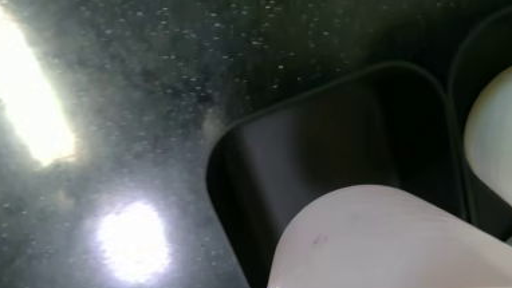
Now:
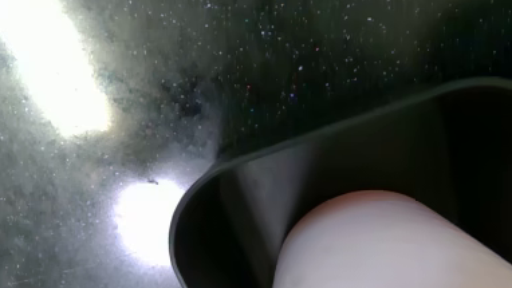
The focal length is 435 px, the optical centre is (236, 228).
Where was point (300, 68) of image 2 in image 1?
[281, 67]
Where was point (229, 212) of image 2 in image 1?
[232, 174]
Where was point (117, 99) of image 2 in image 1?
[151, 92]
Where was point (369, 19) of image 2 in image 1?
[325, 33]
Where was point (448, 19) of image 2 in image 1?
[377, 33]
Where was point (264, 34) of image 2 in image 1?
[255, 43]
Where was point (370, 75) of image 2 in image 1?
[328, 72]
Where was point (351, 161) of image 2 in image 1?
[318, 133]
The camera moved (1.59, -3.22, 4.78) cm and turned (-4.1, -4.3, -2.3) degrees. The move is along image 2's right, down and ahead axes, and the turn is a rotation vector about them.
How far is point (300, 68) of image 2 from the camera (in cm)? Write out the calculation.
Match in image 1: (281, 67)
Lens distortion: small
Without the rotation = (281, 67) rotated by (4.1, 4.3, 2.3) degrees = (324, 31)
Parallax in y = 31 - 68 = -37 px
Pixels from centre = 31 - 228 = -197 px
Depth = (focal length × move down - pixels from centre × move ahead) / parallax = (435 × (-3.22) - (-197) × 4.78) / (-37) = (-1400.7 - (-941.66)) / (-37) = -459.04 / (-37) = 12.4 cm
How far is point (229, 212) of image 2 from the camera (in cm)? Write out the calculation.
Match in image 1: (232, 174)
Lens distortion: small
Without the rotation = (232, 174) rotated by (4.1, 4.3, 2.3) degrees = (268, 142)
Parallax in y = 142 - 212 = -70 px
Pixels from centre = 142 - 228 = -86 px
Depth = (focal length × move down - pixels from centre × move ahead) / parallax = (435 × (-3.22) - (-86) × 4.78) / (-70) = (-1400.7 - (-411.08)) / (-70) = -989.62 / (-70) = 14.1 cm
